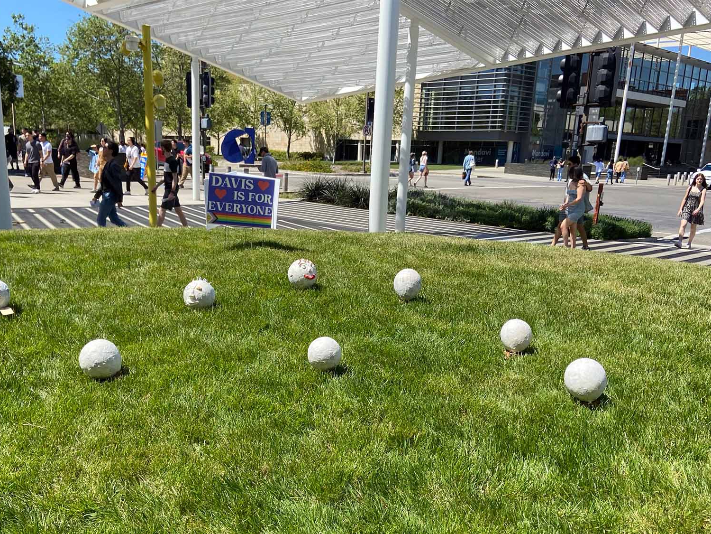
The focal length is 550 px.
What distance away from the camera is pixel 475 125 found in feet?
214

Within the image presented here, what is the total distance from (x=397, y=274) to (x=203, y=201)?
578 inches

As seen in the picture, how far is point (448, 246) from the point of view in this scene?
27.5ft

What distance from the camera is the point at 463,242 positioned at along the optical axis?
887 centimetres

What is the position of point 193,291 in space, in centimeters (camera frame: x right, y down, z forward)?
(-151, 22, 506)

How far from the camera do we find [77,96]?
4492cm

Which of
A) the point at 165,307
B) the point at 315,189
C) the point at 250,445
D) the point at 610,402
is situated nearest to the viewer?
the point at 250,445

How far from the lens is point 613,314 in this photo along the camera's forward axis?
564cm

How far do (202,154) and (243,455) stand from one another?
21447 millimetres

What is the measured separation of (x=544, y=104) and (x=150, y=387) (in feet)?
231

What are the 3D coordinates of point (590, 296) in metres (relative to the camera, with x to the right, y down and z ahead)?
(2.55, 0.32, 6.19)

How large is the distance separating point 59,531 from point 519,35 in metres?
13.2

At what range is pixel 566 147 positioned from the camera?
18533 mm

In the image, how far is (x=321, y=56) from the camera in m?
17.3

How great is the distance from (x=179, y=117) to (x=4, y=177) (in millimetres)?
40424

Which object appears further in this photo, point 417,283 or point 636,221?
point 636,221

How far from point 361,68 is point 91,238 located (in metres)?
12.8

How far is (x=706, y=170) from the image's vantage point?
45.7 meters

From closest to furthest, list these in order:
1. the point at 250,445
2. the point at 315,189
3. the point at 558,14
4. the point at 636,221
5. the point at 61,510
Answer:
the point at 61,510 → the point at 250,445 → the point at 558,14 → the point at 636,221 → the point at 315,189

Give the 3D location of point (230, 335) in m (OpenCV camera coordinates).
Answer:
(-1.06, 0.58, 4.63)

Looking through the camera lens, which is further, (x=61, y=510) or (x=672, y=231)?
(x=672, y=231)

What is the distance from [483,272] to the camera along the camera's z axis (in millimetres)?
6957

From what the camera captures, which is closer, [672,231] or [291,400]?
[291,400]
